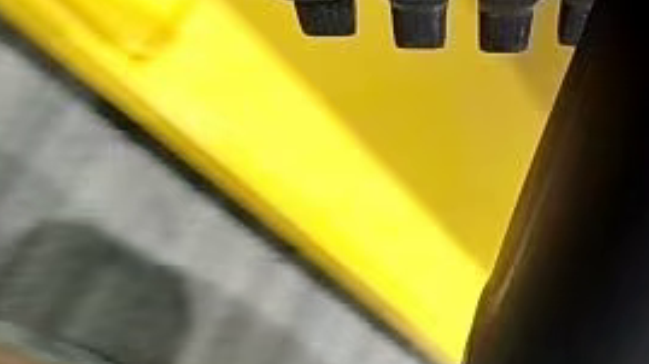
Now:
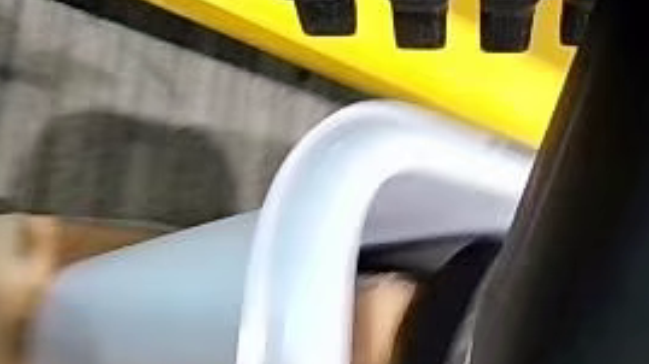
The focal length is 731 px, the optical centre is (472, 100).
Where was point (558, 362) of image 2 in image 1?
on the gripper
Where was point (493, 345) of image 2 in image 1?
on the gripper
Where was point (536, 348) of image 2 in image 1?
on the gripper
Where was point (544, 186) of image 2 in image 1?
on the gripper
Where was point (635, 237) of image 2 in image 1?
on the gripper
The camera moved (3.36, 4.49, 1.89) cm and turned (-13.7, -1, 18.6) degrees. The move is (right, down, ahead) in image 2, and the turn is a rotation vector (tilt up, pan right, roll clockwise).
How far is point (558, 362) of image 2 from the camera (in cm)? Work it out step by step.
In image 1: it moves with the camera, so can't triangulate
Estimated depth: about 8.2 cm
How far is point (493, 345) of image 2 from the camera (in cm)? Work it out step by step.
In image 1: it moves with the camera, so can't triangulate
Estimated depth: about 9.1 cm
